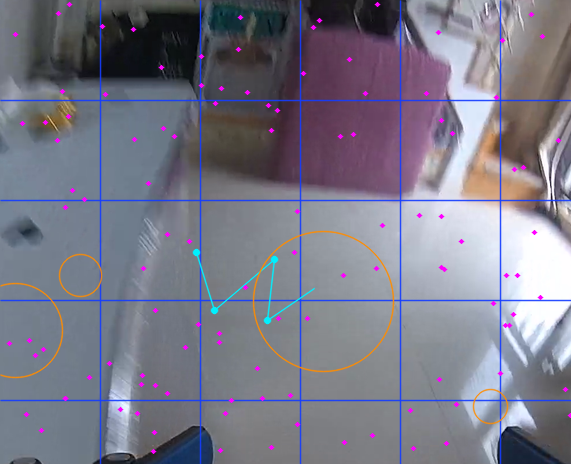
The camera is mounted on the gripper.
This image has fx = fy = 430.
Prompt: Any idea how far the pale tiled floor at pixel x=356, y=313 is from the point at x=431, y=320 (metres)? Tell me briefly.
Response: About 0.3 m, straight-line.

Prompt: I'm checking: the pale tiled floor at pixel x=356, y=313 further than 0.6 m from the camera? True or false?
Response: true

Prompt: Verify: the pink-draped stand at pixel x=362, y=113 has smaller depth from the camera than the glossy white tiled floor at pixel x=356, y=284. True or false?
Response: false

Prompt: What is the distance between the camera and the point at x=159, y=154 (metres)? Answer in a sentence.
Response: It's 0.4 m away.

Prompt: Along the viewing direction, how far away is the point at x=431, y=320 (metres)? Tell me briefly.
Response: 1.4 m or so.

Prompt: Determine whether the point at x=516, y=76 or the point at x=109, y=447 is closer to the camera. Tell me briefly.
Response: the point at x=109, y=447

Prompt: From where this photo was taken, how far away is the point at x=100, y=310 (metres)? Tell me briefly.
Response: Somewhere near 0.2 m.

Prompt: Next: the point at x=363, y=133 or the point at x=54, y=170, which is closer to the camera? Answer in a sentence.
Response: The point at x=54, y=170 is the nearer one.

